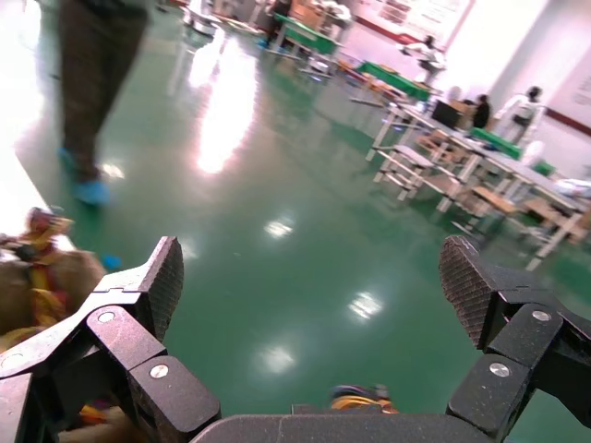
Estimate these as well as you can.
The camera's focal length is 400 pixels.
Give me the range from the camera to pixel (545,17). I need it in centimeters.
Depth: 574.0 cm.

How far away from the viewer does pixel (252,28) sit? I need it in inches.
Looks like 263.3 in.

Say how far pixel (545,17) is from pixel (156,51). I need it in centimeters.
They're about 530.3 cm apart.

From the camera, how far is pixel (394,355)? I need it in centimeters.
About 187.2 cm.

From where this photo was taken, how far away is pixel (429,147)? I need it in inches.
165.4 in, roughly.

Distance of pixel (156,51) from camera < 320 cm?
No.

